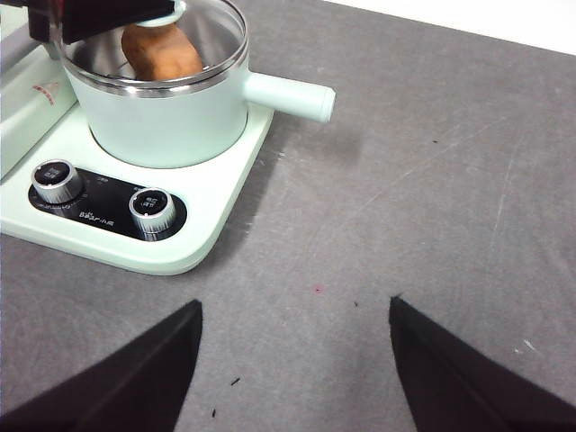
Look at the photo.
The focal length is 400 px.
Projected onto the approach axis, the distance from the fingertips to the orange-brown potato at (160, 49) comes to 10.5 inches.
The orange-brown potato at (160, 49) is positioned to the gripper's left.
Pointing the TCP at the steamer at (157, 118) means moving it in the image up.
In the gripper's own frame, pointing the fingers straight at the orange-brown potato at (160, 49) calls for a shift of 4.5 inches to the left and 3.0 inches up.
